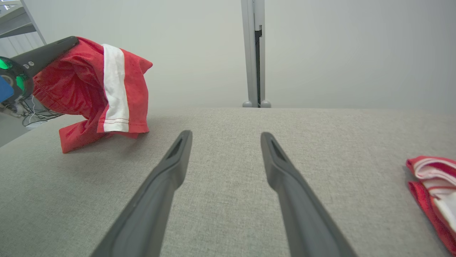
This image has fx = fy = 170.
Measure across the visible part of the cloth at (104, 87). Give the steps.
Real size: about 14.0 cm
Edge pixels: (40, 102), (144, 79)
Apparent size = sqrt((144 - 40)^2 + (102 - 79)^2) = 107 px
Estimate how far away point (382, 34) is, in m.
0.467
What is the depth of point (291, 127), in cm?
29.8
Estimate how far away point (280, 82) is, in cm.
62.3
